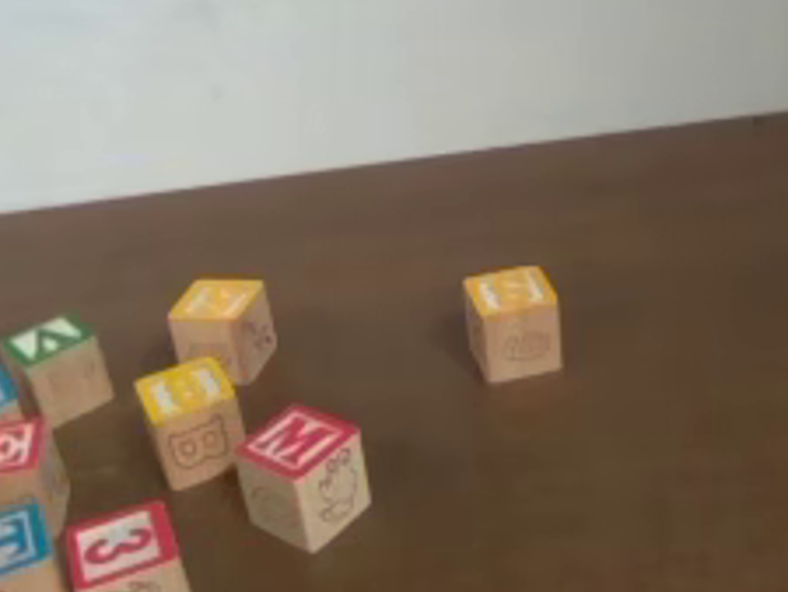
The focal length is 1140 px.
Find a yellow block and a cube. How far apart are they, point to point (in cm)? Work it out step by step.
Yellow block: pixel (180, 390), depth ≈ 40.0 cm
Cube: pixel (1, 565), depth ≈ 33.0 cm
Difference across the image ≈ 5.9 cm
Depth difference = 40.0 - 33.0 = 7.0 cm
Straight-line distance = √(difference across the image² + depth difference²) = √(5.9² + 7.0²) = 9.2 cm
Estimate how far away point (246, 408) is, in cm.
44.2
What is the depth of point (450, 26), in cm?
59.6
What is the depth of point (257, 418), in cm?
43.3
